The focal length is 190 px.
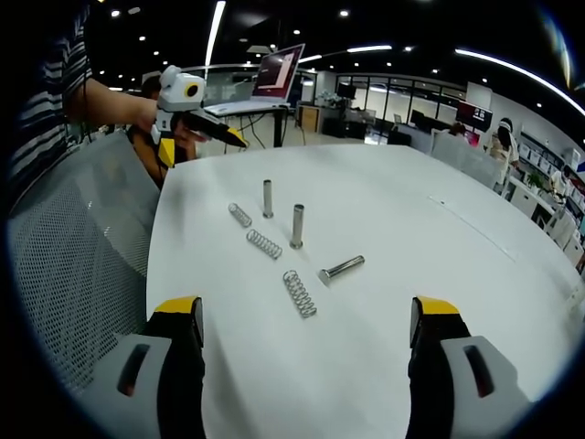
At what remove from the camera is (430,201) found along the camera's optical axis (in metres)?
0.393

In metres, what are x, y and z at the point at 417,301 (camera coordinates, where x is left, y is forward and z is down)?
(-0.061, 0.080, 0.043)

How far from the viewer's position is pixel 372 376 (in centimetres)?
11.1

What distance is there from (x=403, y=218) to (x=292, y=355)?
0.295 m

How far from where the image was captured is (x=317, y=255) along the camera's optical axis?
0.767 ft

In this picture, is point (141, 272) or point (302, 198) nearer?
point (141, 272)

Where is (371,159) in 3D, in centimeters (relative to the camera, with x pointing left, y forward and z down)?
(-25.2, 62.4, -20.3)

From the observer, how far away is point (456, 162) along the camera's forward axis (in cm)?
82.8

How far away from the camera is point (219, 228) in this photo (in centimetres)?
26.6

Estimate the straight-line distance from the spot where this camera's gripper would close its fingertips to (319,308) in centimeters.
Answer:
5.6

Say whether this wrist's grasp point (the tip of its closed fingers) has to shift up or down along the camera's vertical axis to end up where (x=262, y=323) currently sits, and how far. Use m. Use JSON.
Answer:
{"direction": "down", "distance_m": 0.034}

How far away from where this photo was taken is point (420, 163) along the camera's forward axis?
2.312 ft

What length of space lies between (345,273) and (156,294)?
21.7 cm

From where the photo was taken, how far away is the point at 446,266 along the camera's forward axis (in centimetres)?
21.7

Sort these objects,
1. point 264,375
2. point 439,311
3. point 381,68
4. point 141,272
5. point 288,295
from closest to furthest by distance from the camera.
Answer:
point 439,311
point 264,375
point 288,295
point 141,272
point 381,68

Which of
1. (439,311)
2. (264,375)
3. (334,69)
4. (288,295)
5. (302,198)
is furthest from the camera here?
(334,69)

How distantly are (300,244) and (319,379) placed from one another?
0.161m

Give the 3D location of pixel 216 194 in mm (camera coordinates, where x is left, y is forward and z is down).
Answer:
(161, 351, -46)

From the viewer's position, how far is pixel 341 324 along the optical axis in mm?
158

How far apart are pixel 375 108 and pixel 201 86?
19.740 ft

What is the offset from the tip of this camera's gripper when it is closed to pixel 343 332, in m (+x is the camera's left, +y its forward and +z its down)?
(-0.036, 0.025, 0.042)

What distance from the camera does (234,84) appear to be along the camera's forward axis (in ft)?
13.844

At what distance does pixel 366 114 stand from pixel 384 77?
4.920 ft

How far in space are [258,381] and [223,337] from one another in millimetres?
50

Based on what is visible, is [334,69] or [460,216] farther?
[334,69]

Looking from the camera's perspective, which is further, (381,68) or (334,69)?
(334,69)

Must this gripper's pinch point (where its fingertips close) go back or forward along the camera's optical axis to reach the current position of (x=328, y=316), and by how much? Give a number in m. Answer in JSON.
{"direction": "forward", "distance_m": 0.039}
